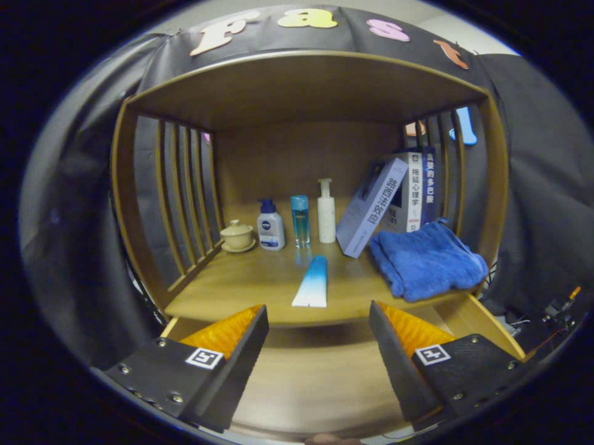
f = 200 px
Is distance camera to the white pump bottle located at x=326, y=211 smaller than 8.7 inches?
No.

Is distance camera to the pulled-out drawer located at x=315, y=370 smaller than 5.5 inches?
No.

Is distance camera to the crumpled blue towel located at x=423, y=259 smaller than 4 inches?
No.

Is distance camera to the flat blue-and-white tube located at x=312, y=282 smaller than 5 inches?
No.

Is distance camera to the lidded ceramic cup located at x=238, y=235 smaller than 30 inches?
Yes.

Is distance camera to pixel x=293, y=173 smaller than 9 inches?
No.

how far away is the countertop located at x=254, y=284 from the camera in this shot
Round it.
Around 13 inches.

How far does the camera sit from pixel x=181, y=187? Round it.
Around 14 inches.

